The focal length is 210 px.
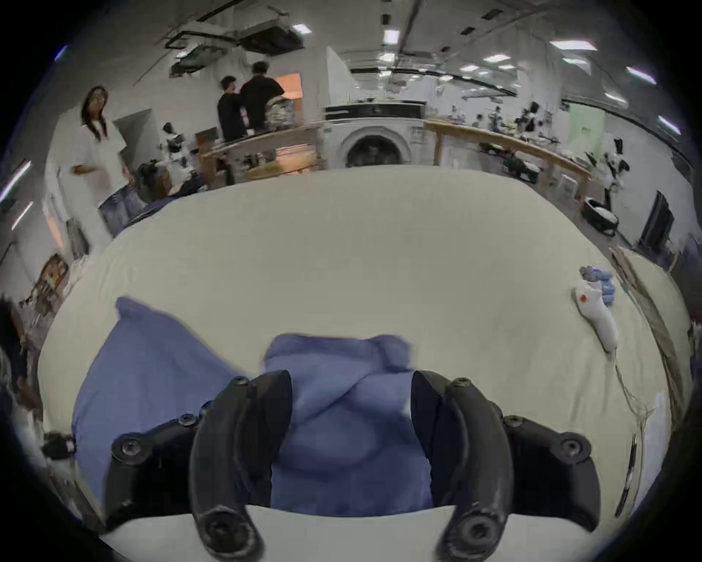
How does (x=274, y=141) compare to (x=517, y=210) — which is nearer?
(x=517, y=210)

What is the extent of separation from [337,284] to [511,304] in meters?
0.244

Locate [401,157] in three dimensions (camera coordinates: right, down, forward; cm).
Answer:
(30.6, -74.8, 109.4)

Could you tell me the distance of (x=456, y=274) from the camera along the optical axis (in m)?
0.275

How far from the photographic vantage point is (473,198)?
466 mm

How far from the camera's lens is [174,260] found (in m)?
0.373

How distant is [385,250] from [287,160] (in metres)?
1.762

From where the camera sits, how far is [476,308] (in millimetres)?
232

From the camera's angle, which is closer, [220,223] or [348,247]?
[348,247]

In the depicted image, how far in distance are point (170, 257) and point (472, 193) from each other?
2.712ft

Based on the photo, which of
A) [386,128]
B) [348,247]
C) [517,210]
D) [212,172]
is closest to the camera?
[348,247]

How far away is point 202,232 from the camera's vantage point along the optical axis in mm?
457

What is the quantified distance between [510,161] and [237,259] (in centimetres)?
425.4

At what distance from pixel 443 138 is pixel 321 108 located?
2.471 feet

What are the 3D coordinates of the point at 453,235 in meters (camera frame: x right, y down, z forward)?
(0.187, -0.083, 0.344)

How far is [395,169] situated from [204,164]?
5.021 meters

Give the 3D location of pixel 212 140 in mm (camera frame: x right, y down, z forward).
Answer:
(-3437, -3503, 3628)

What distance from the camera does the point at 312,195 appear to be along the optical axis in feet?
1.754

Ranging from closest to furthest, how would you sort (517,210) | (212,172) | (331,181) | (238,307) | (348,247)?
(238,307) → (348,247) → (517,210) → (331,181) → (212,172)

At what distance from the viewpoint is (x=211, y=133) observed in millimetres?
3508

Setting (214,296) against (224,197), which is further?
(224,197)

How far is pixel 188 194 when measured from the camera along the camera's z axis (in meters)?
2.631

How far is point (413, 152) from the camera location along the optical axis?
105.2 centimetres
